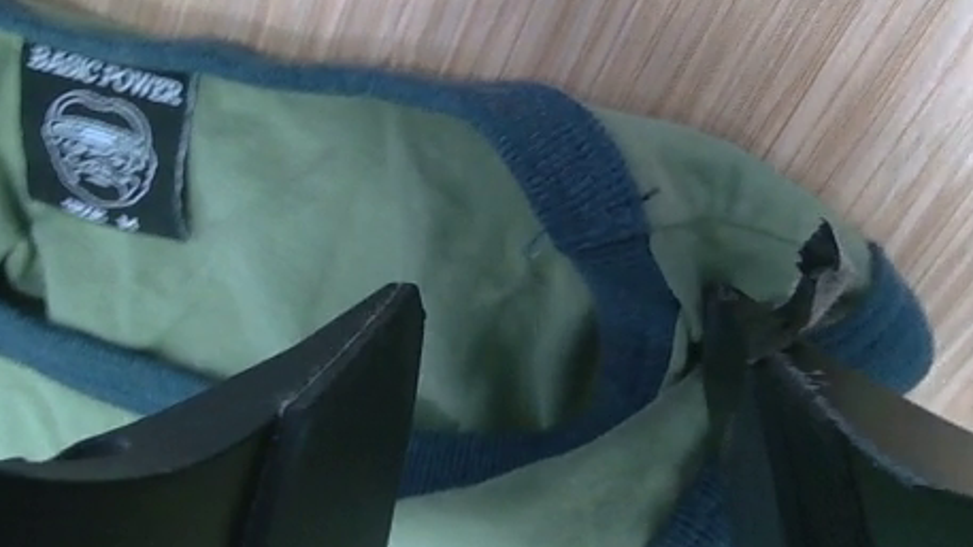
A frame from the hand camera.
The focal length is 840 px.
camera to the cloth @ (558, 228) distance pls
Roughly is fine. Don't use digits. fifteen centimetres
